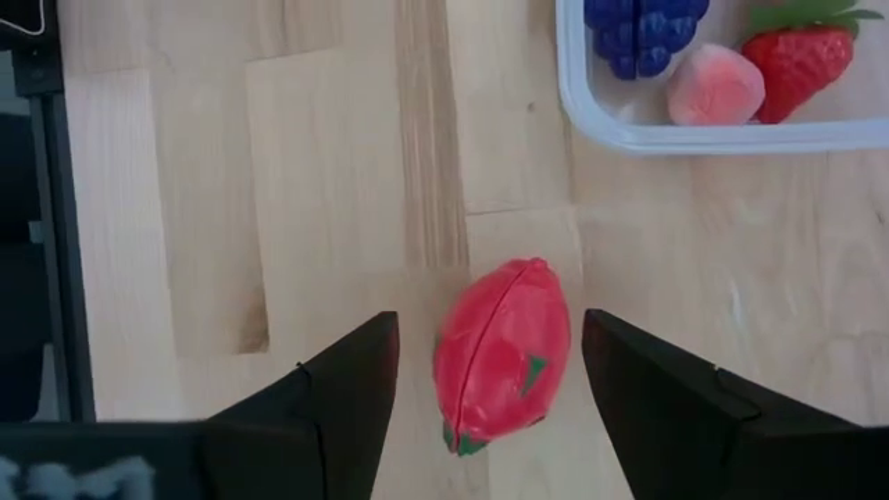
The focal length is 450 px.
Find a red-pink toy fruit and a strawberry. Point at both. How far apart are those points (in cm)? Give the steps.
Red-pink toy fruit: at (503, 353), depth ≈ 14.7 cm
Strawberry: at (796, 59), depth ≈ 15.3 cm
Offset across the image ≈ 14.3 cm
Depth offset = 15.3 − 14.7 = 0.6 cm
Distance = √(offset across the image² + depth offset²) = √(14.3² + 0.6²) = 14.3 cm
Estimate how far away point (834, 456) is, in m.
0.04
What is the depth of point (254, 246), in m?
0.20
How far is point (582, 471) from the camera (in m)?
0.19
